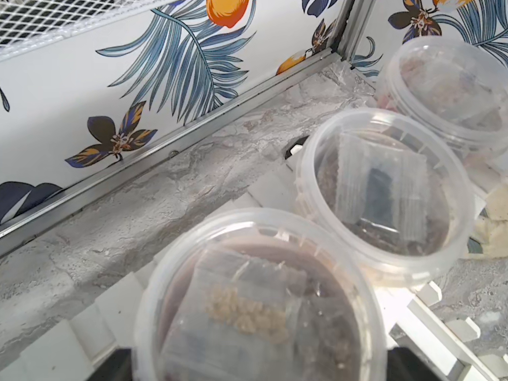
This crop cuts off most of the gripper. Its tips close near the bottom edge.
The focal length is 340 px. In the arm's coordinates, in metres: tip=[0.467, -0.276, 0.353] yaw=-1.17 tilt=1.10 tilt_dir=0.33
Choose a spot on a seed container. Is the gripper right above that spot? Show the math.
Seed container: pixel (247, 291)
Where the gripper would land: (263, 369)
Offset right in the picture ≈ -0.005 m
Offset up in the picture ≈ 0.019 m
Picture right, in the arm's axes = (cos(yaw), sin(yaw)) = (cos(-1.17), sin(-1.17)) = (0.390, -0.921)
Picture up, in the arm's axes = (-sin(yaw), cos(yaw)) = (0.921, 0.390)
Move = offset right × picture right + offset up × picture up = -0.005 × (0.390, -0.921) + 0.019 × (0.921, 0.390) = (0.016, 0.012) m
Target = tip + move = (0.467, -0.276) + (0.016, 0.012) = (0.483, -0.264) m
Length of the move = √(0.016² + 0.012²) = 0.02000 m
Lined up (within 0.02 m)? 0.02000 ≥ 0.02, so no
